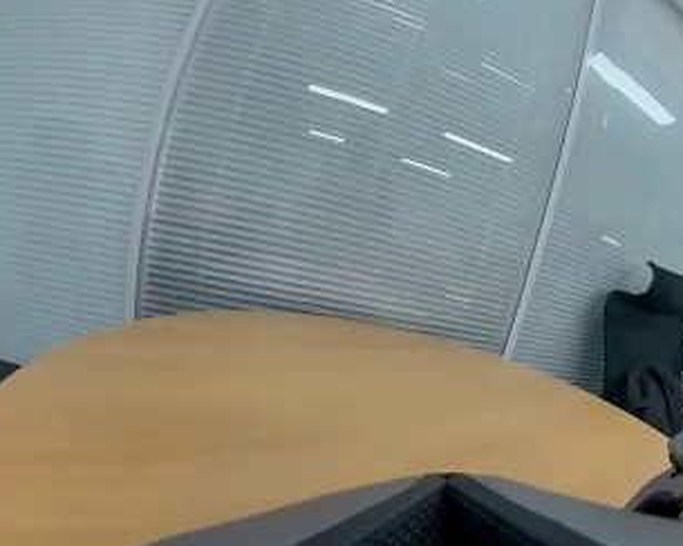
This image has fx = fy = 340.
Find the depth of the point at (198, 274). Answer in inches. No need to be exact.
About 35 inches from the camera.
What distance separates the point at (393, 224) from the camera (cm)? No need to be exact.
I'd say 90 centimeters.
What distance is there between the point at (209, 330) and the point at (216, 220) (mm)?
I get 335 millimeters.
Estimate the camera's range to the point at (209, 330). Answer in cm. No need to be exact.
Approximately 64 centimeters.
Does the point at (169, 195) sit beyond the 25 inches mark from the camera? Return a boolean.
true
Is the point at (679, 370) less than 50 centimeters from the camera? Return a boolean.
false
